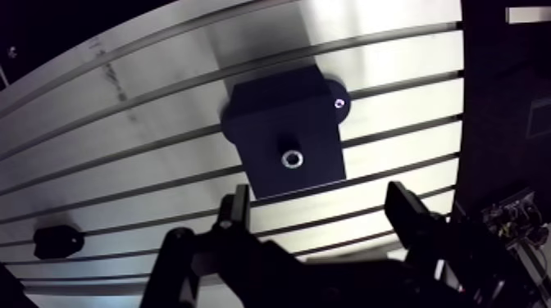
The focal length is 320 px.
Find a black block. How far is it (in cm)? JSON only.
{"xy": [270, 115], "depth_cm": 21.1}
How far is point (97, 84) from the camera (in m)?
0.26
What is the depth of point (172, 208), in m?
0.35
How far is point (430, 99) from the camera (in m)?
0.28
